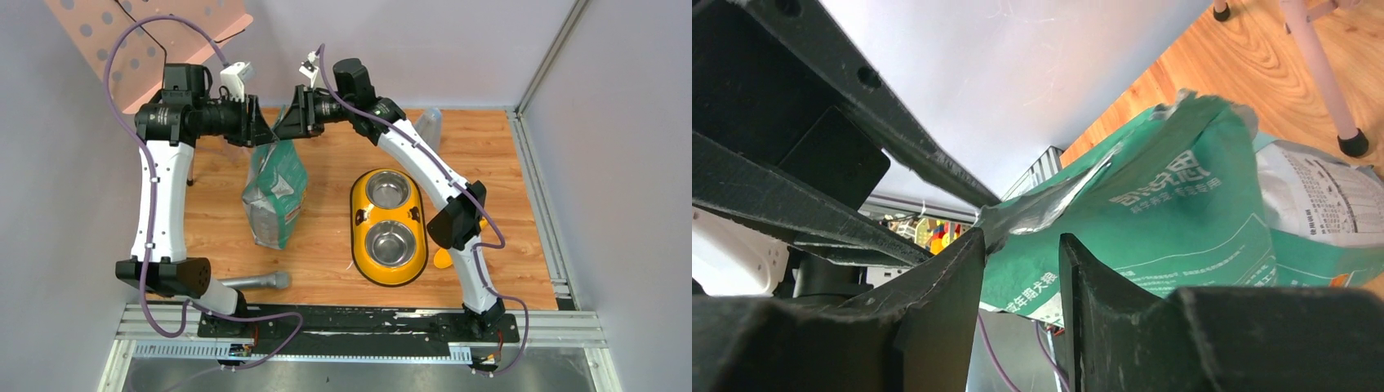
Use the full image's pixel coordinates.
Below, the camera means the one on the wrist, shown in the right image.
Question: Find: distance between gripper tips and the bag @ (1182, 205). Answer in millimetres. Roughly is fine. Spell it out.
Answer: sixty-six millimetres

